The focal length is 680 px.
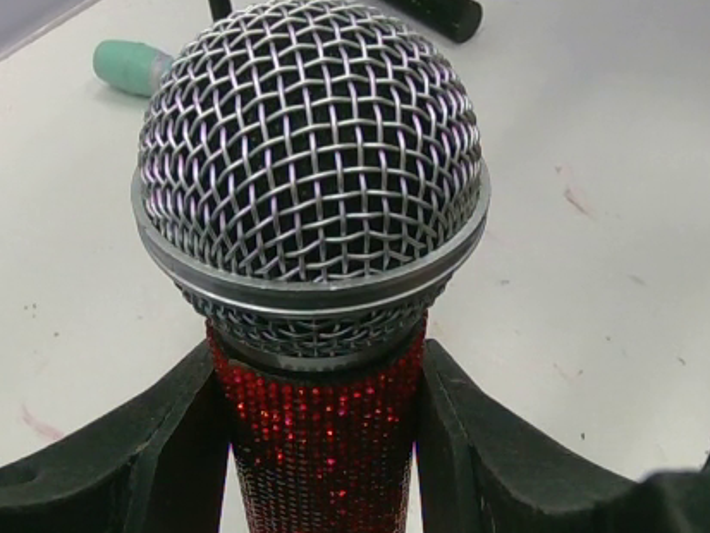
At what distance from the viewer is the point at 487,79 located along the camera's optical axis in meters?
0.615

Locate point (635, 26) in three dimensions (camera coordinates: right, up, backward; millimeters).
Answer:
(275, 235, -656)

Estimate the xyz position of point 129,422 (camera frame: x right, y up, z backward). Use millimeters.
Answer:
(-32, -22, -97)

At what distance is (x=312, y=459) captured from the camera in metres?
0.118

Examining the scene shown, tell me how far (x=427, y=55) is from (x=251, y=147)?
0.030 meters

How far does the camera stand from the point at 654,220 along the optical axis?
1.659 feet

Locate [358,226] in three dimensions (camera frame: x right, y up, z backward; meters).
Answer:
(0.000, 0.005, -0.086)

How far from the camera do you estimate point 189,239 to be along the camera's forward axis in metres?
0.089

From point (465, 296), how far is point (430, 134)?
388 millimetres

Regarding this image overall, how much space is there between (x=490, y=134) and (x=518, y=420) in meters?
0.501

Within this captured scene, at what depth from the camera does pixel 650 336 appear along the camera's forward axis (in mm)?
445

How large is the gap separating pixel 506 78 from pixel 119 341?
40.5cm

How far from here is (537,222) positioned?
1.672ft

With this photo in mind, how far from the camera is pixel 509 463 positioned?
0.080 metres

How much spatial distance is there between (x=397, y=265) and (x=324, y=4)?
1.56 inches

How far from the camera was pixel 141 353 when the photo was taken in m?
0.454

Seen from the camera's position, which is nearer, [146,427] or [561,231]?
[146,427]

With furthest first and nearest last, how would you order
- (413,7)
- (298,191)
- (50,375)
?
(413,7) > (50,375) > (298,191)

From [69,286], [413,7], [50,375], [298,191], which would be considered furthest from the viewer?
[413,7]

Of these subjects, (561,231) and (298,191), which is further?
(561,231)

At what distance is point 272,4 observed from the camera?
0.097 m

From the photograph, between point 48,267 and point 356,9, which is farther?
point 48,267

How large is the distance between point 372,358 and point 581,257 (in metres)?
0.415
